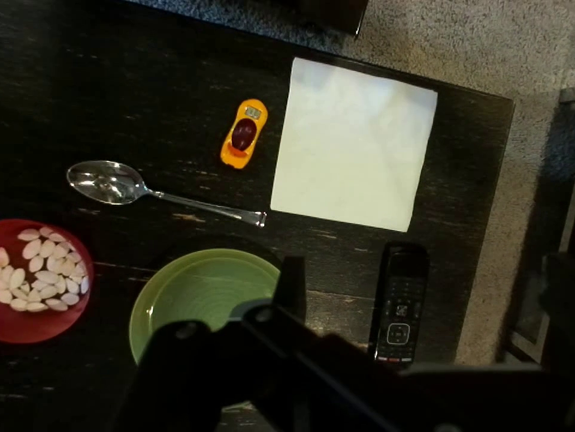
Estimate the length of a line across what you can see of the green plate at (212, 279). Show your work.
Real span ≈ 16.4 cm
Edge pixels: (129, 321), (271, 264)
Span in pixels = √((271 - 129)² + (321 - 264)²) = 153 px
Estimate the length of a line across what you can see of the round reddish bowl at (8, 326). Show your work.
Real span ≈ 12.4 cm
Edge pixels: (25, 220), (25, 342)
Span in pixels = 342 - 220 = 122 px
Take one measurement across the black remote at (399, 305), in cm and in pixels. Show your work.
Real span ≈ 5.8 cm
Edge pixels: (375, 301), (422, 309)
Span in pixels = √((422 - 375)² + (309 - 301)²) = 48 px
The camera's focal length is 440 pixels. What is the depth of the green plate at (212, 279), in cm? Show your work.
Distance from the camera = focal length × real span / span in pixels = 440 × 16.4 / 153 = 47.2 cm
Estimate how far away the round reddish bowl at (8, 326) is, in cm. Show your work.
Distance from the camera = focal length × real span / span in pixels = 440 × 12.4 / 122 = 44.7 cm
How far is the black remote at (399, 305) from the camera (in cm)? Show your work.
Distance from the camera = focal length × real span / span in pixels = 440 × 5.8 / 48 = 53.2 cm
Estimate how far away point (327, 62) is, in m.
0.474
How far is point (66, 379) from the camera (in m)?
0.489
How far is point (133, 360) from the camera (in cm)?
49.8
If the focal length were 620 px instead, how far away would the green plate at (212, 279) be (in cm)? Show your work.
Distance from the camera = focal length × real span / span in pixels = 620 × 16.4 / 153 = 66.5 cm
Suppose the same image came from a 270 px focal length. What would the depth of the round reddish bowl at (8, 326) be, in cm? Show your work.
Distance from the camera = focal length × real span / span in pixels = 270 × 12.4 / 122 = 27.4 cm
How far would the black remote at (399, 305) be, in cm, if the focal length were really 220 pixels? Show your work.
Distance from the camera = focal length × real span / span in pixels = 220 × 5.8 / 48 = 26.6 cm
